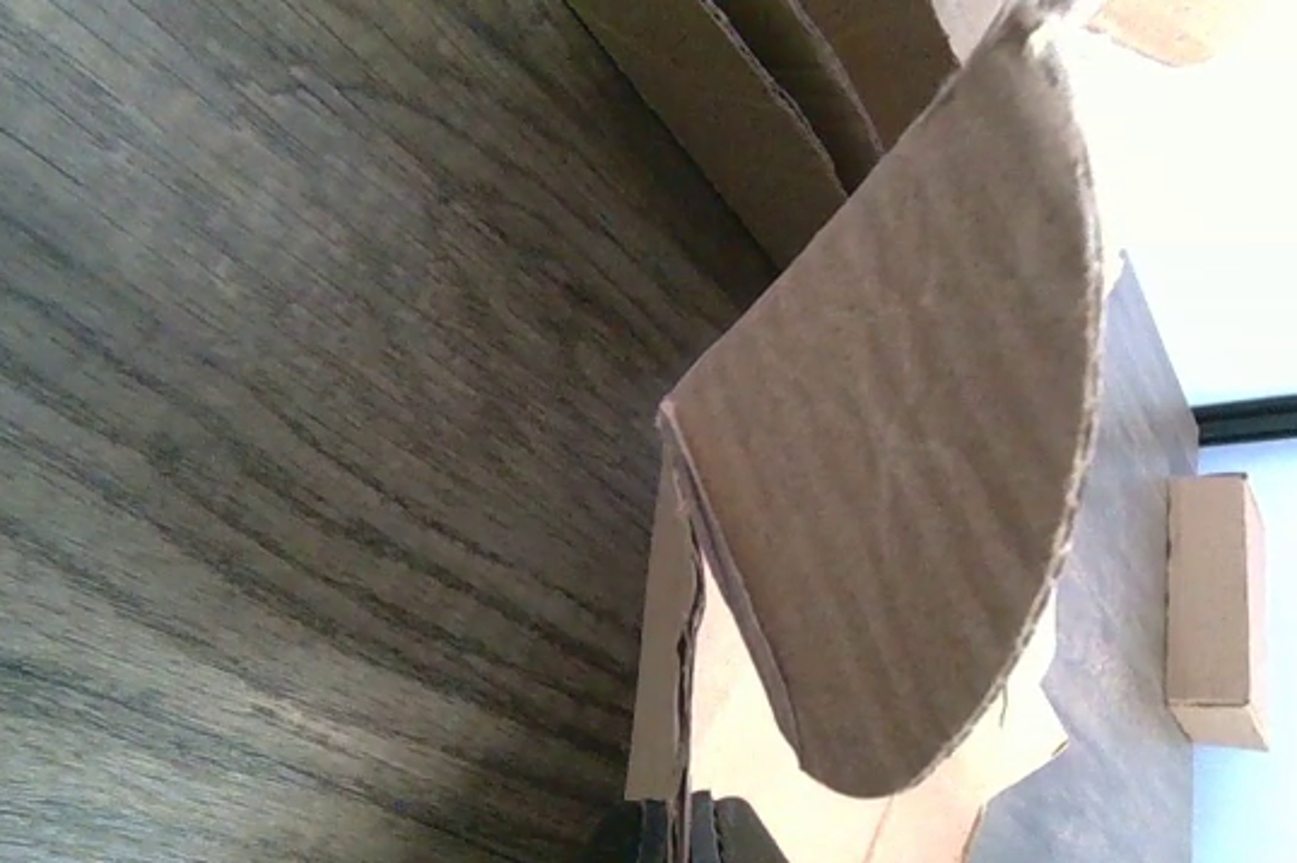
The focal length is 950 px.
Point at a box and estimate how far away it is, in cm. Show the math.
Position in the image: (1218, 695)
Endpoints: (1217, 476), (1217, 743)
Size in the image = 743 - 476 = 267 px
Physical size ≈ 19.8 cm
Depth = focal length × physical size / size in the image = 950 × 19.8 / 267 = 70.4 cm
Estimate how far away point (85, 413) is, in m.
0.135
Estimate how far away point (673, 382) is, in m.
0.245
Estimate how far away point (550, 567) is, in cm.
20.5
